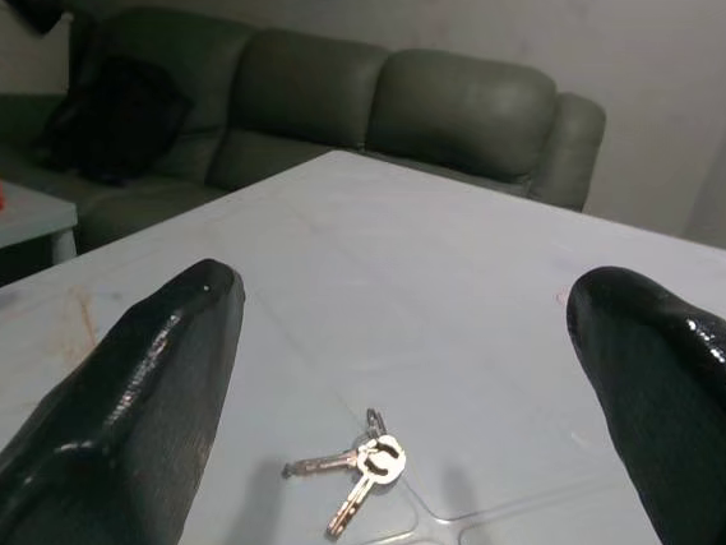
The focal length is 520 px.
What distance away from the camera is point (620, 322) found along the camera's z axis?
83mm

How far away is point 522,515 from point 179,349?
0.198m

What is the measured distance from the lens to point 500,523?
0.700 feet

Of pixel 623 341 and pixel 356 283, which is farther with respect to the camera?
pixel 356 283

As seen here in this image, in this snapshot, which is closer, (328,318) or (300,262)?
(328,318)

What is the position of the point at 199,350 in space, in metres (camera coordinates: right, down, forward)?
(-0.024, 0.011, 0.077)

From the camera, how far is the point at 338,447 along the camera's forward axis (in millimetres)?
239

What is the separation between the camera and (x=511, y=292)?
1.450 feet

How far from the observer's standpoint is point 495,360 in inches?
13.13

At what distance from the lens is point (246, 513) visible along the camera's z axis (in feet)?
0.659

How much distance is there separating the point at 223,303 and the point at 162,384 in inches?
0.92

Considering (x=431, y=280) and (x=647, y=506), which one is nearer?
(x=647, y=506)

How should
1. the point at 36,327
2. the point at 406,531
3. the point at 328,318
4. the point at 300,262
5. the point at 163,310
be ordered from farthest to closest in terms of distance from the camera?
the point at 300,262, the point at 328,318, the point at 36,327, the point at 406,531, the point at 163,310

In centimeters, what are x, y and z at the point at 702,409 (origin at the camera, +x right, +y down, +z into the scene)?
(4.3, 1.7, 6.5)

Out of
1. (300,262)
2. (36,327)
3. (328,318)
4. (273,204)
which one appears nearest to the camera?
(36,327)

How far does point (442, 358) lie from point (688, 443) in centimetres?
25.9

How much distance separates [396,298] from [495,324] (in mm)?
76

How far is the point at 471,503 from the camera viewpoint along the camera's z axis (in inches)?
8.69

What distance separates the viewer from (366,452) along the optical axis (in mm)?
238

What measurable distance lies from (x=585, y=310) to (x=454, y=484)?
0.158 metres

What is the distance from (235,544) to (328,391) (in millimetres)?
98

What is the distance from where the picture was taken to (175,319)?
0.236 feet

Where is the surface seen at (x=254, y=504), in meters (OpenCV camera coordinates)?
(-0.043, 0.091, 0.205)
